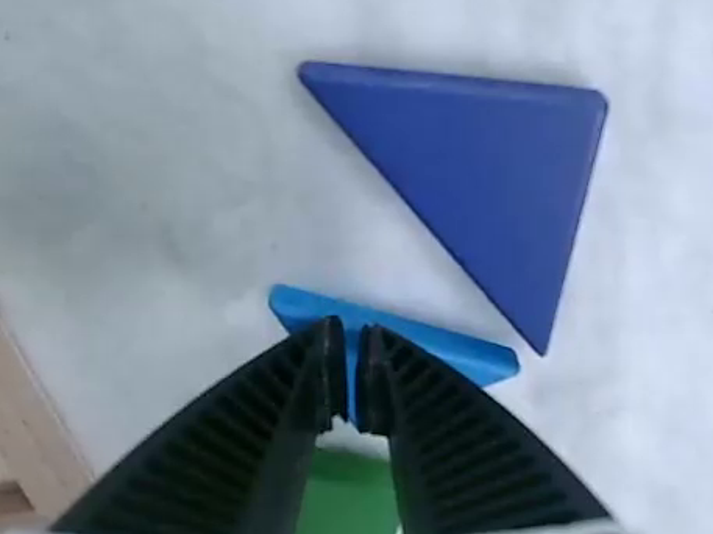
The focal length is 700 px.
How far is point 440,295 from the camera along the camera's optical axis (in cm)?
12.7

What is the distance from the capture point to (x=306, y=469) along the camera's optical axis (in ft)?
0.379

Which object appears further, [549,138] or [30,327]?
[30,327]

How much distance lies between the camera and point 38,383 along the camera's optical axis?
14.6 cm

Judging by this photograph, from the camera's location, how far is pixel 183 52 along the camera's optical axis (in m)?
0.108

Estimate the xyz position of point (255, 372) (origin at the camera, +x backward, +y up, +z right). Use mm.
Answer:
(-109, -16, -15)

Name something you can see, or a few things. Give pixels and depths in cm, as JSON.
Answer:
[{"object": "dark blue triangle", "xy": [479, 170], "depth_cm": 10.7}]

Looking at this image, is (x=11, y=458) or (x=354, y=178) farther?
(x=11, y=458)

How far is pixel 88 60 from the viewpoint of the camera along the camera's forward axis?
0.362 ft

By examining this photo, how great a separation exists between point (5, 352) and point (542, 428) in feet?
0.351

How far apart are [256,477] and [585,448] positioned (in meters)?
0.079

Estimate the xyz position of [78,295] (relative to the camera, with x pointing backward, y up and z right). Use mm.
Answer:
(-134, -5, -52)

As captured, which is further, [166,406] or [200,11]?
[166,406]

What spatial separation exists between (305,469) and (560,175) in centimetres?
6.1

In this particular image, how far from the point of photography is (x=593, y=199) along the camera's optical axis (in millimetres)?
115

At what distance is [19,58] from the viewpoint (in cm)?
11.1

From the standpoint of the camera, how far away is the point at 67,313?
0.136 m

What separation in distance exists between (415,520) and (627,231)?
6.1cm
